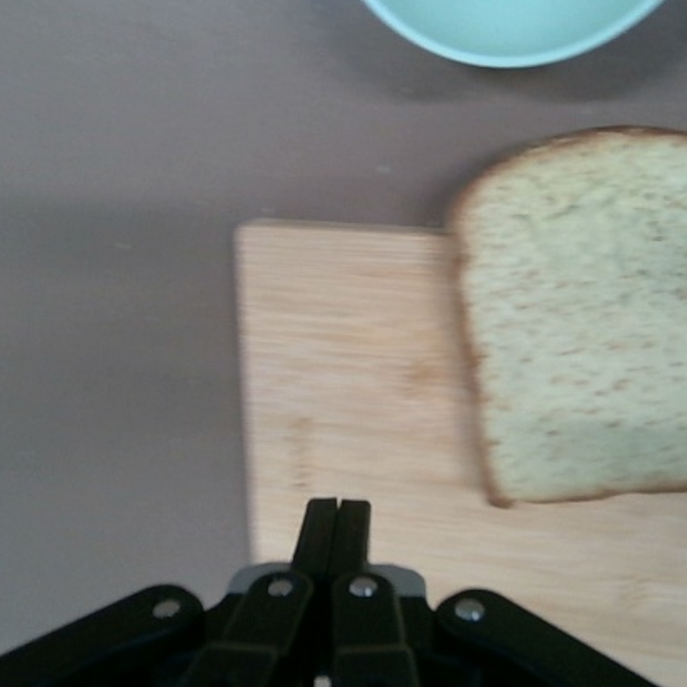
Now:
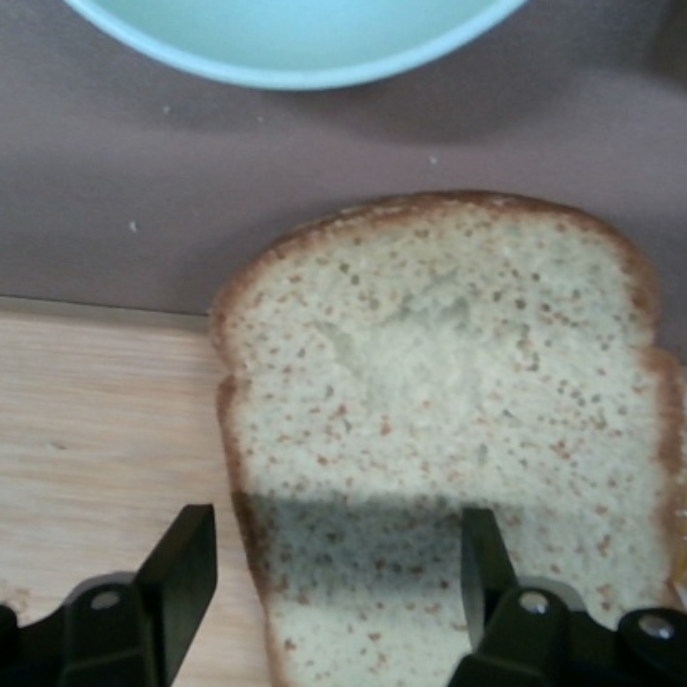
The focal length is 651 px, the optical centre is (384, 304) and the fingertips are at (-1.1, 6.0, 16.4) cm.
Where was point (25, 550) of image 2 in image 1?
[310, 389]
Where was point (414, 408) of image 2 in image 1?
[578, 270]
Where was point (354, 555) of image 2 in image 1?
[539, 373]
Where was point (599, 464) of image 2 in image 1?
out of view
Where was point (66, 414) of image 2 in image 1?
[343, 293]
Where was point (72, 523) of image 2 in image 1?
[342, 369]
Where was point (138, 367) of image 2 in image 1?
[391, 258]
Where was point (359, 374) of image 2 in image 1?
[542, 249]
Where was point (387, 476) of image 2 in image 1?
[561, 317]
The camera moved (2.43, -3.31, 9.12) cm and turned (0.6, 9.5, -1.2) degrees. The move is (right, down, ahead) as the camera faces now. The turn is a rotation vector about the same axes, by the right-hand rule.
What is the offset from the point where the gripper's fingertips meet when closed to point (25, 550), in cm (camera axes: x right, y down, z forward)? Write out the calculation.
Same point in image 1: (310, 389)
Lens distortion: small
With the camera's turn undone = (310, 389) rotated by (-0.6, -9.5, 1.2) degrees = (195, 396)
Parallax in x = 195 − 25 = 170 px
Pixels from centre = 195 − 384 = -189 px
Depth = (focal length × move right − pixels from centre × move ahead) ÷ parallax = (651 × 2.43 − (-189) × 9.12) ÷ 170 = (1581.93 − (-1723.68)) ÷ 170 = 3305.61 ÷ 170 = 19.4 cm
Right of the camera = (x − centre x) × depth ÷ focal length = (25 − 384) × 19.4 ÷ 651 = -10.7 cm
Down from the camera = (y − centre y) × depth ÷ focal length = (550 − 304) × 19.4 ÷ 651 = 7.3 cm
From the fingertips = (right, down, depth) − fingertips = (-10.7, 7.3, 19.4) − (-1.1, 6.0, 16.4) = (-9.6, 1.3, 3.0) cm
Between the fingers? no
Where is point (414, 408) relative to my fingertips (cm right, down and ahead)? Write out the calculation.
Same point in image 1: (578, 270)
Lens distortion: small
With the camera's turn undone = (578, 270) rotated by (-0.6, -9.5, 1.2) degrees = (466, 281)
Parallax in y = 281 − 408 = -127 px
Pixels from centre = 281 − 304 = -23 px
Depth = (focal length × move down − pixels from centre × move ahead) ÷ parallax = (651 × (-3.31) − (-23) × 9.12) ÷ (-127) = (-2154.81 − (-209.76)) ÷ (-127) = -1945.05 ÷ (-127) = 15.3 cm
Right of the camera = (x − centre x) × depth ÷ focal length = (414 − 384) × 15.3 ÷ 651 = 0.7 cm
Down from the camera = (y − centre y) × depth ÷ focal length = (408 − 304) × 15.3 ÷ 651 = 2.4 cm
From the fingertips = (right, down, depth) − fingertips = (0.7, 2.4, 15.3) − (-1.1, 6.0, 16.4) = (1.8, -3.6, -1.1) cm
Between the fingers? no
